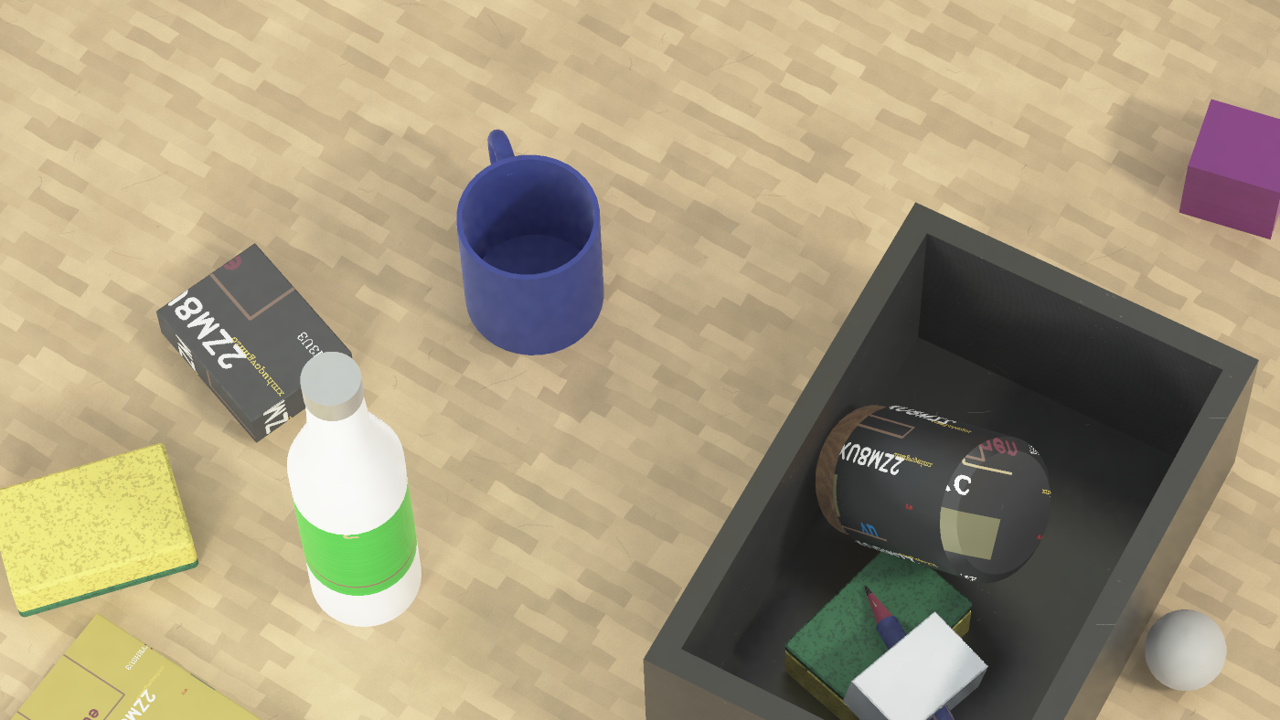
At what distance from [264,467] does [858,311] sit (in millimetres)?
344

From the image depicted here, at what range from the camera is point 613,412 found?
2339 mm

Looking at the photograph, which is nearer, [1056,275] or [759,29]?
[1056,275]

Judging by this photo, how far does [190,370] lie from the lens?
235.5cm

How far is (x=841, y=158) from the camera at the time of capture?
241.1cm

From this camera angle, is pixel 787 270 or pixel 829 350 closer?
pixel 829 350

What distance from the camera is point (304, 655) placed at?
7.461 ft

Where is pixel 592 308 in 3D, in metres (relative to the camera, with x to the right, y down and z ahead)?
(-0.026, -0.028, 2.347)

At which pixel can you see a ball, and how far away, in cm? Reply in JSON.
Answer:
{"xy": [1185, 650], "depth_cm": 222.2}

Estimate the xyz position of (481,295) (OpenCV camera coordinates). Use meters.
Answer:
(-0.086, -0.035, 2.317)

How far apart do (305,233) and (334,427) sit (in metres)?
0.310

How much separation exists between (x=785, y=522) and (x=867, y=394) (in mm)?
95

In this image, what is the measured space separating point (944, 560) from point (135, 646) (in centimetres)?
43.8

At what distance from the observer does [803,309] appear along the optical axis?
7.764ft

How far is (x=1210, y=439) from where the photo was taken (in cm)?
219.0

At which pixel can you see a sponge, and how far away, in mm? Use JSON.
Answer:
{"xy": [93, 530], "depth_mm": 2277}

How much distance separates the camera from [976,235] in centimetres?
224.9

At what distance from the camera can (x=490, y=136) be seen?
7.682 feet
